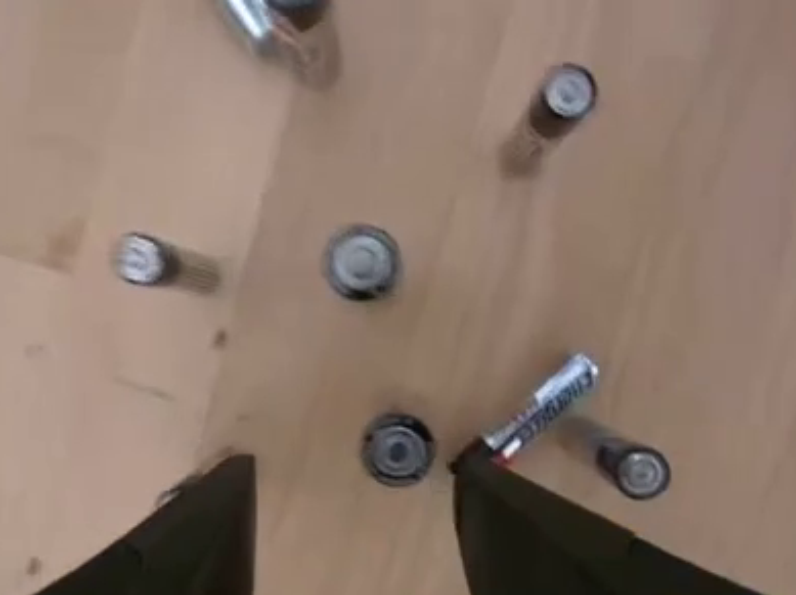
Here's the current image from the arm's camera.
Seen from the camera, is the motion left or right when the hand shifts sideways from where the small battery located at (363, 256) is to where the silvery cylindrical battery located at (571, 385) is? Right.
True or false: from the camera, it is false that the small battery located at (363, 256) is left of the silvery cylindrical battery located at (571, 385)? False.
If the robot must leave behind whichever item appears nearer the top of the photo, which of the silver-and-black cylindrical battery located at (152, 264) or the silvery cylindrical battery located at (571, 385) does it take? The silvery cylindrical battery.
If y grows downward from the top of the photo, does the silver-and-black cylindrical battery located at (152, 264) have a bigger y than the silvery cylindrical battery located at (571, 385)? No.
